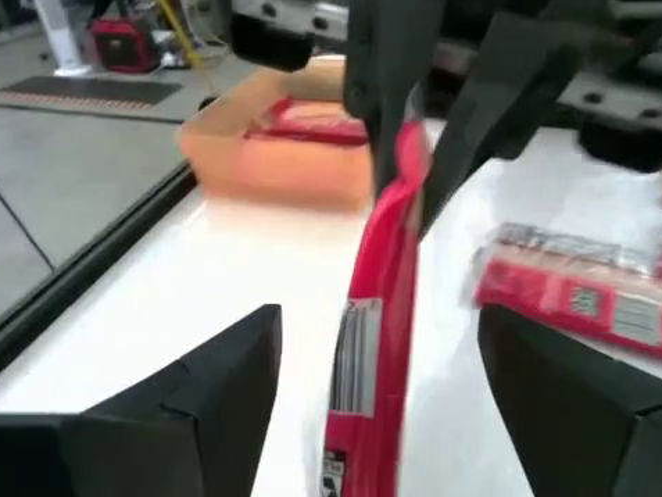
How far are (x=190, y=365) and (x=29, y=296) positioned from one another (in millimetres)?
323

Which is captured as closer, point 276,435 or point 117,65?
point 276,435

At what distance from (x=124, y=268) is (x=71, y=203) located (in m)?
2.111

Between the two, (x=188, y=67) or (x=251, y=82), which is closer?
(x=251, y=82)

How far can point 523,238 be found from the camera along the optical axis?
1.170 ft

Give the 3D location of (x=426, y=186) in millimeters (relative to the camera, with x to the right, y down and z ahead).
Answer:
(30, -19, 141)

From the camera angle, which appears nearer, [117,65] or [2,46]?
[117,65]

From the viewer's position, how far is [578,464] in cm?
6.9

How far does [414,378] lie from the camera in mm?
274

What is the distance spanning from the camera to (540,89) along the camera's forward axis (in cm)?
14.9

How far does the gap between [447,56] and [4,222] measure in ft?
8.130

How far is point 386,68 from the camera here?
144 millimetres

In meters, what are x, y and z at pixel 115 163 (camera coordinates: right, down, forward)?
(-1.184, -0.469, 2.494)

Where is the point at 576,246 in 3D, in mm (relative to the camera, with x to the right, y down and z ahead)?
(190, -2, 342)

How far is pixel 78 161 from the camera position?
2.536m

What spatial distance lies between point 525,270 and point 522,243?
0.034 metres

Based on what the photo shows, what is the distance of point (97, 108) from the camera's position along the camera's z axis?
3172mm

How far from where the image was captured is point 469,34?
160mm

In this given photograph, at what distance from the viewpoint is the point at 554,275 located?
315mm

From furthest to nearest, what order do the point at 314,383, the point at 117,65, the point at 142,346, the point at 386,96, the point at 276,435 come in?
1. the point at 117,65
2. the point at 142,346
3. the point at 314,383
4. the point at 276,435
5. the point at 386,96

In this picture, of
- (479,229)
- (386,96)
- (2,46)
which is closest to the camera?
(386,96)

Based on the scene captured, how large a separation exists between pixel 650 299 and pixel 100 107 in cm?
358.5

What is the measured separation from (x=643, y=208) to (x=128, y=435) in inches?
18.40
